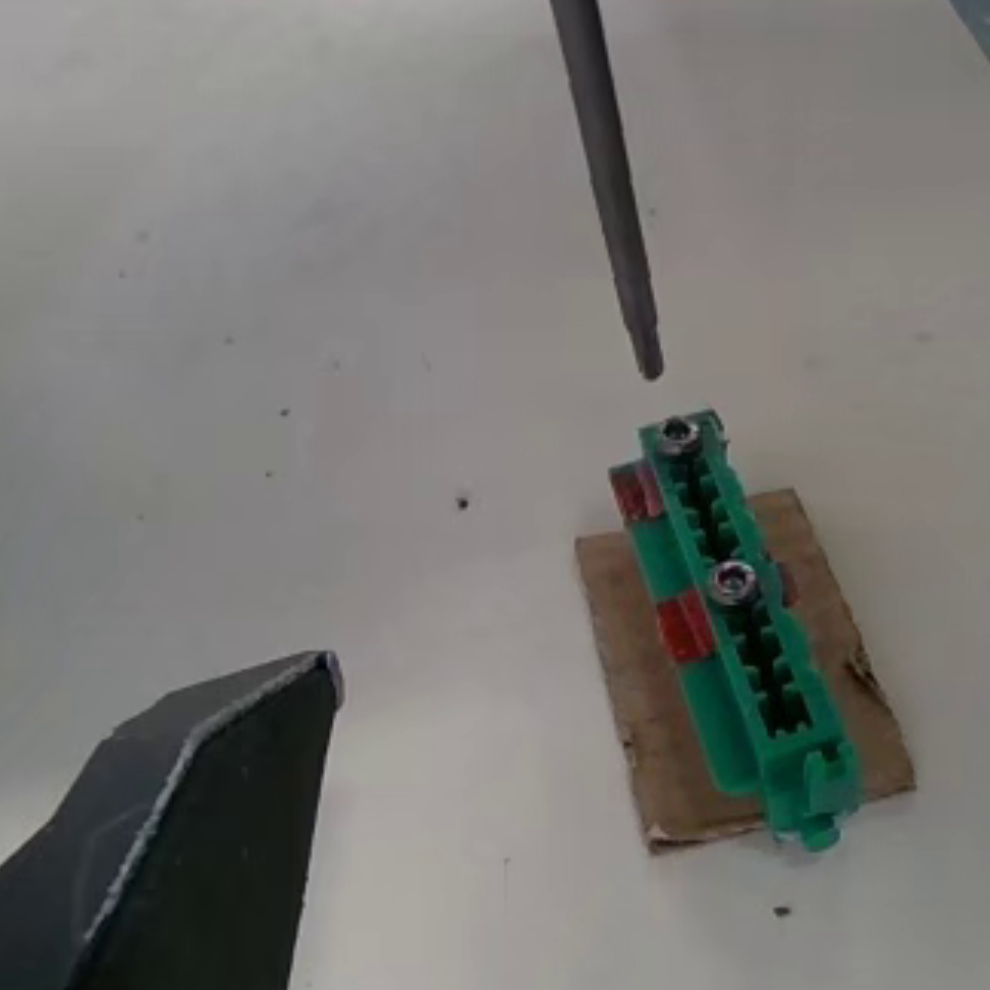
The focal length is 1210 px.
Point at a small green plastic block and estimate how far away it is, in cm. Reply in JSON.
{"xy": [774, 744], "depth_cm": 11.2}
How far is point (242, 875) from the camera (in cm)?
7.9
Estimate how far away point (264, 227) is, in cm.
18.1
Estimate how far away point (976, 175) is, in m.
0.178
